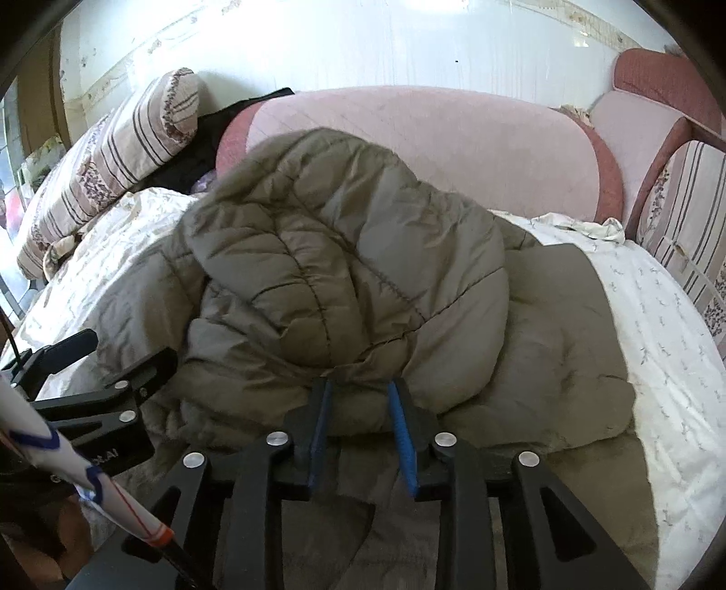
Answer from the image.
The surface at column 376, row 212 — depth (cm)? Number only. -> 17.3
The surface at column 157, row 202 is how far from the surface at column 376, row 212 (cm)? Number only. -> 53.3
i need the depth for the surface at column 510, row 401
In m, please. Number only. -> 0.117
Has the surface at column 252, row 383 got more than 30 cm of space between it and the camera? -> no
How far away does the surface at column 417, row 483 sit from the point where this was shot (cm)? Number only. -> 6.3
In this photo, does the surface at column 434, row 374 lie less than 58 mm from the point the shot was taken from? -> no
